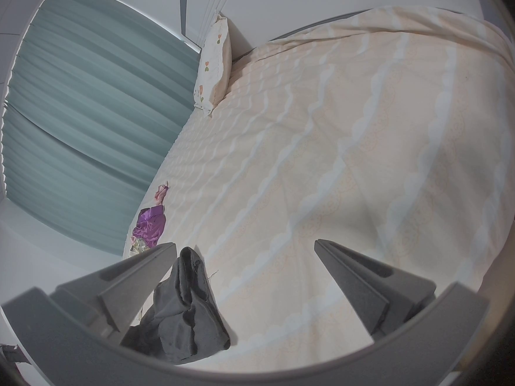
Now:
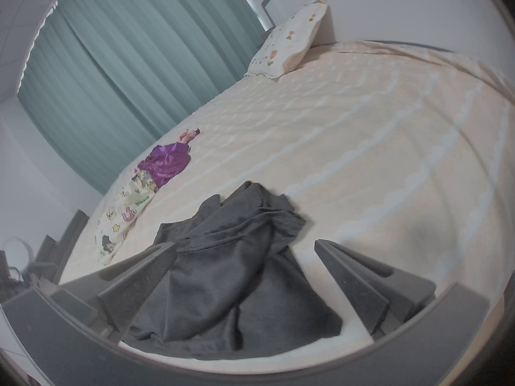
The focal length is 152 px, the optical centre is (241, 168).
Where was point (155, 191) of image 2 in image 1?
hidden
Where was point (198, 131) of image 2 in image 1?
[166, 186]
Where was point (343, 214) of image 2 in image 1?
[233, 271]
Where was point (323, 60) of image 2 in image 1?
[244, 77]
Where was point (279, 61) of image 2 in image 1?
[206, 96]
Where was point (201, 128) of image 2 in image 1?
[169, 181]
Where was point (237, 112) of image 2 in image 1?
[188, 162]
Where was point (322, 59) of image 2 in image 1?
[243, 75]
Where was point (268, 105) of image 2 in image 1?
[203, 153]
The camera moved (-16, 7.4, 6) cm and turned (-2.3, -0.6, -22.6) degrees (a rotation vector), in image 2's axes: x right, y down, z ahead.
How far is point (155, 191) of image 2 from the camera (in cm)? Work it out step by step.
Same point in image 1: hidden, so can't triangulate
Depth by eye ≈ 42.1 cm
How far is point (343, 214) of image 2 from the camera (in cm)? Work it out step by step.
Same point in image 1: (233, 271)
Lens distortion: too large to triangulate
Depth by eye ≈ 12.8 cm
